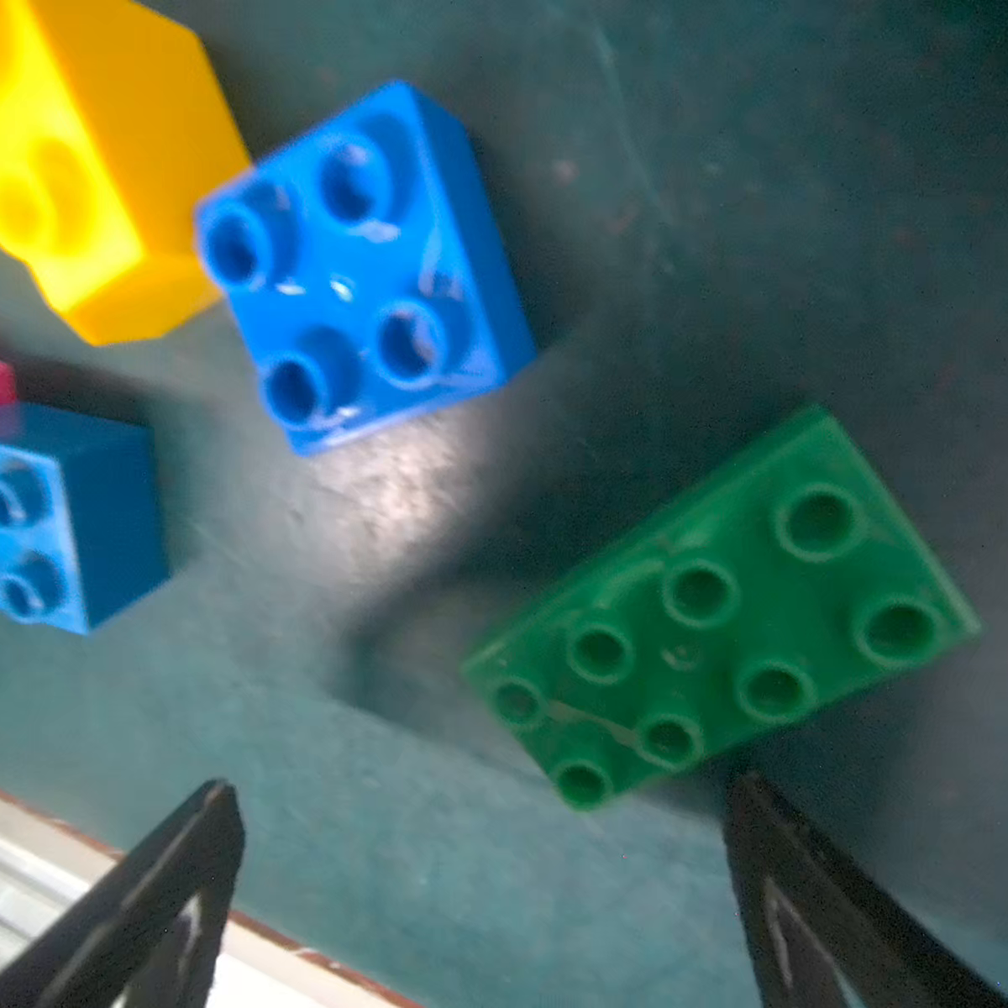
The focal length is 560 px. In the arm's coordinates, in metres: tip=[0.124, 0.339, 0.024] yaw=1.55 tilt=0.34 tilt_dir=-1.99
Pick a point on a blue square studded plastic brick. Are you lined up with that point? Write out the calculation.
Blue square studded plastic brick: at (353, 254)
Going straight down, the gripper lands at: (494, 750)
Gap right in the image ≈ -0.012 m
Gap up in the image ≈ 0.082 m
Image right, in the arm's axes = (cos(yaw), sin(yaw)) = (cos(1.55), sin(1.55)) = (0.021, 1.000)
Image up, in the arm's axes = (-sin(yaw), cos(yaw)) = (-1.000, 0.021)
Move = gap right * image right + gap up * image up = -0.012 * (0.021, 1.000) + 0.082 * (-1.000, 0.021) = (-0.082, -0.010) m
Target = tip + move = (0.124, 0.339) + (-0.082, -0.010) = (0.042, 0.329) m
Length of the move = sqrt((-0.082)^2 + (-0.010)^2) = 0.083 m
Lined up (within 0.02 m)? 0.083 >= 0.02, so no
